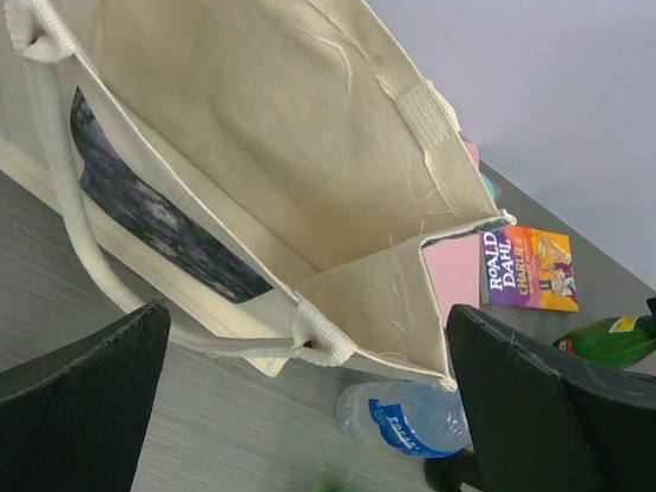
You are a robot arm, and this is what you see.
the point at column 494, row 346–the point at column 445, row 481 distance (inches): 19.3
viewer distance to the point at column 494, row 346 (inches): 4.5
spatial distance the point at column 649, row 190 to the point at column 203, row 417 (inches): 27.7
